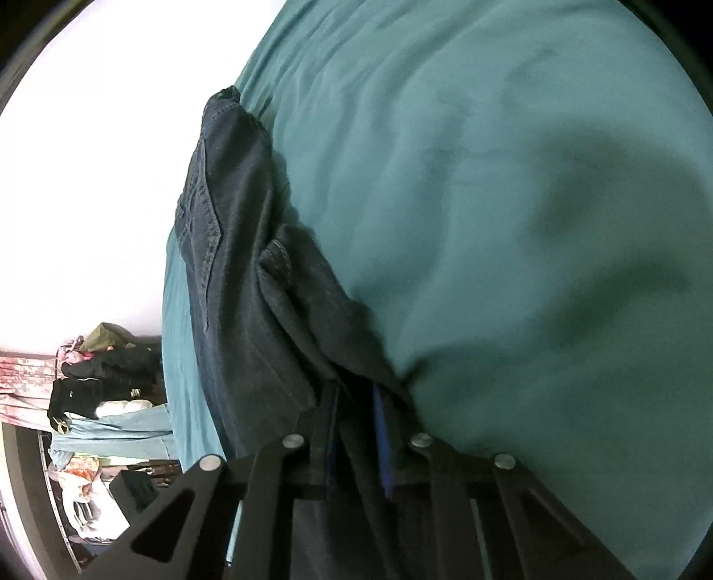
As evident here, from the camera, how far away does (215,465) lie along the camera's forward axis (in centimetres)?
7.5

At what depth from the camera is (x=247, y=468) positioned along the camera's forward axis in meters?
0.079

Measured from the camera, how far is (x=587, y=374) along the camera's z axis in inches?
2.57

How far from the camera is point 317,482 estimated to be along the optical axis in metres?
0.072
